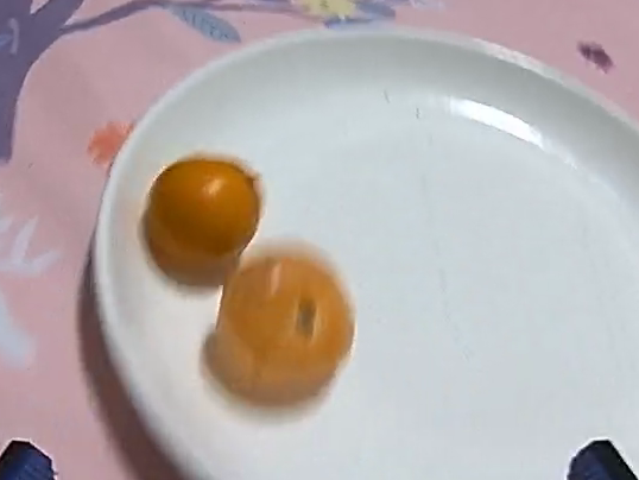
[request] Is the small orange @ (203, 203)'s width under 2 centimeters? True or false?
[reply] false
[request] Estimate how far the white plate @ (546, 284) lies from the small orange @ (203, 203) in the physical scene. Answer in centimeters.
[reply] Around 14.3 centimeters, point to point.
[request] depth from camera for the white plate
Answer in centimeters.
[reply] 28.7 centimeters or so.
